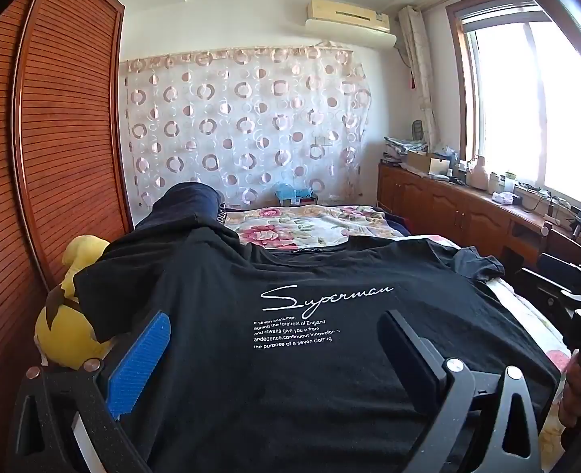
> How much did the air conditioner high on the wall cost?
The photo can't show what the air conditioner cost.
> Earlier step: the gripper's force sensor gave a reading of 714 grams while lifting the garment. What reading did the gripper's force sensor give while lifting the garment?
The force sensor gave a reading of 714 grams.
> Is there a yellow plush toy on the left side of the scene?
Yes, a yellow plush toy is on the left.
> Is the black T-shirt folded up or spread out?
Spread out
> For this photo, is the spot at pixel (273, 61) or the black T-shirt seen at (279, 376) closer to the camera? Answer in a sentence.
When the spot at pixel (273, 61) and the black T-shirt seen at (279, 376) are compared by distance to the camera, the closer is the black T-shirt seen at (279, 376).
